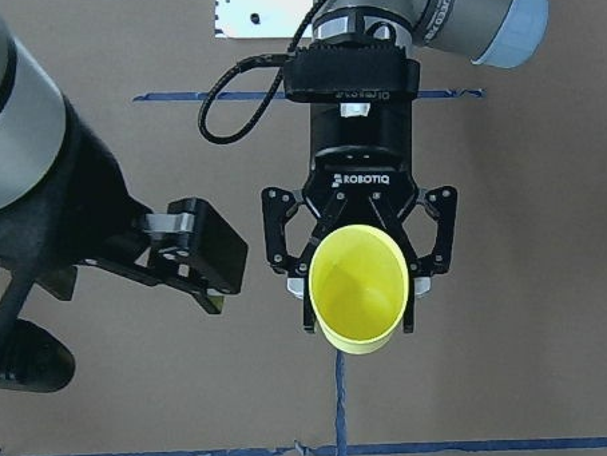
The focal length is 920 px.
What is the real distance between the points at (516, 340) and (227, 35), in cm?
47.2
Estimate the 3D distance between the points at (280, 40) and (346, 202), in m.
0.440
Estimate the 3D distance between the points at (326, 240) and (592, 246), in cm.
37.8
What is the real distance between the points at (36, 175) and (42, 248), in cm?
4.6
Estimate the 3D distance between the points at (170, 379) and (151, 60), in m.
0.377
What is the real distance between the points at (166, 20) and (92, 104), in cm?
13.3
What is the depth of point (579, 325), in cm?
89.3
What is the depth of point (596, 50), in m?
1.038
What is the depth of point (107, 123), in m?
0.969
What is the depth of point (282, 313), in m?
0.887
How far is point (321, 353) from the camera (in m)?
0.873
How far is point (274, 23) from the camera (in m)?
1.014
